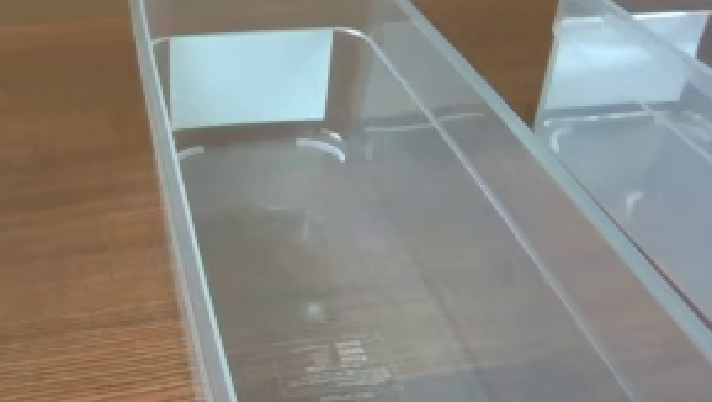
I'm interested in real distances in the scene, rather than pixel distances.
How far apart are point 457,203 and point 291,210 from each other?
3.57 inches

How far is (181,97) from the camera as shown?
433 mm

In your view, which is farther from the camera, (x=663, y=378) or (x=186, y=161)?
(x=186, y=161)

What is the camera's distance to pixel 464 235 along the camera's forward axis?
359 millimetres

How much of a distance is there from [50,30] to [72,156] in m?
0.175

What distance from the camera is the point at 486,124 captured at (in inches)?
12.83

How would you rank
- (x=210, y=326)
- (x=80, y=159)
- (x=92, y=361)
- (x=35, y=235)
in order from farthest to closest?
(x=80, y=159) > (x=35, y=235) > (x=92, y=361) > (x=210, y=326)

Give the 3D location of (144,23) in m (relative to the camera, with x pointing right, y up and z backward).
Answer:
(-0.095, 0.080, -0.350)

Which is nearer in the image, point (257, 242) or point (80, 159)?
point (257, 242)

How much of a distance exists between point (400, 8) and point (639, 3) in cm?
16.0

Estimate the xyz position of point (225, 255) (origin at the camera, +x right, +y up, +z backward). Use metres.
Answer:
(-0.063, -0.026, -0.377)

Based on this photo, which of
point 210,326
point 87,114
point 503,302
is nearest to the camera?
point 210,326

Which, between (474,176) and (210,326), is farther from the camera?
(474,176)

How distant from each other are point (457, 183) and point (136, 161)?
0.179m

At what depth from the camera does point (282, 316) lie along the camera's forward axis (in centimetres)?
34.9

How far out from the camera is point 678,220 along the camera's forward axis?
39.7 cm

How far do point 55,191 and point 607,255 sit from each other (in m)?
0.272

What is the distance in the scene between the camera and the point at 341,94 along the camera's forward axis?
1.498 feet

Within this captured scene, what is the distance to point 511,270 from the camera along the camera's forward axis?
32.2 centimetres

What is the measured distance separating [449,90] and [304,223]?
0.101 metres

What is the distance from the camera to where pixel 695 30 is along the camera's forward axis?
1.655 feet

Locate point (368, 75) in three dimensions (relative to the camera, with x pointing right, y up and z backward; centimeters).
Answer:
(0.4, 6.7, -43.8)

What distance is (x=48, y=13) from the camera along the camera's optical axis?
1.871ft
